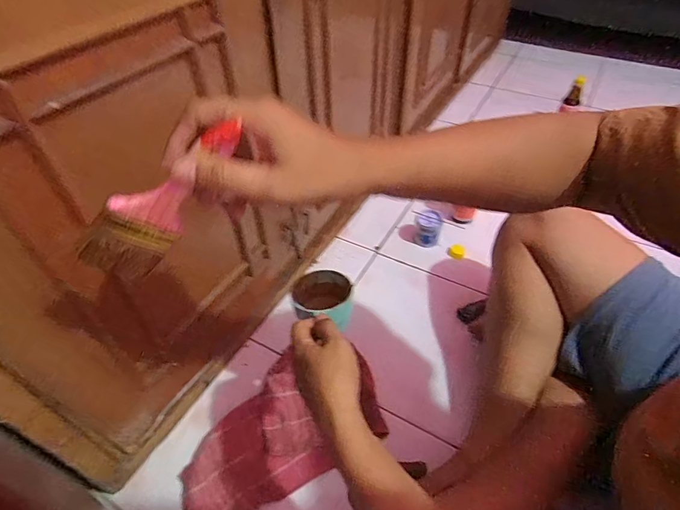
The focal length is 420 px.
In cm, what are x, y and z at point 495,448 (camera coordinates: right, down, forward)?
(20.9, 26.0, 55.7)

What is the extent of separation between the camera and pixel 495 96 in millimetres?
1430

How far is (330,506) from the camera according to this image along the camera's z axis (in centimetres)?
56.5

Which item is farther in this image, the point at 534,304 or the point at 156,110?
the point at 534,304

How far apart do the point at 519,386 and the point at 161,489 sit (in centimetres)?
53.2

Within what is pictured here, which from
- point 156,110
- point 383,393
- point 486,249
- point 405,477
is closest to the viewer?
point 405,477

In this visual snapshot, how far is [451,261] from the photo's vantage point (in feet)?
2.88

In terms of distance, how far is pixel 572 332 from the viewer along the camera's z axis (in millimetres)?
598

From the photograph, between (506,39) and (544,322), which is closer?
(544,322)

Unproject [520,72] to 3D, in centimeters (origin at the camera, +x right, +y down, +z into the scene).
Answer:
(64.9, -65.7, 149.8)

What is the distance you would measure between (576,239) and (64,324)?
0.65 meters

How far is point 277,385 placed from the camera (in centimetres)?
66.5

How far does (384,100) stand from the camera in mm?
1160

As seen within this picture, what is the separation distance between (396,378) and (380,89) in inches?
30.71

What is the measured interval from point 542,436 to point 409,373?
0.728 ft

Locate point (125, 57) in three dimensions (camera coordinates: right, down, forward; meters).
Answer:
(-0.200, -0.184, 0.388)

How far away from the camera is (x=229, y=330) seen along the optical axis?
2.231 ft

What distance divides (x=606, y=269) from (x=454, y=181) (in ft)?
1.25

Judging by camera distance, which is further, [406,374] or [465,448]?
[406,374]

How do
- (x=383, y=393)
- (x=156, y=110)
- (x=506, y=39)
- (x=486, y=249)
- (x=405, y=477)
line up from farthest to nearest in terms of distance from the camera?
(x=506, y=39) > (x=486, y=249) > (x=383, y=393) > (x=156, y=110) > (x=405, y=477)

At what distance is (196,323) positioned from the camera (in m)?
0.63

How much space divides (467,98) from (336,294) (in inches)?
43.92

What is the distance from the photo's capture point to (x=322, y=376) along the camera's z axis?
0.40 metres
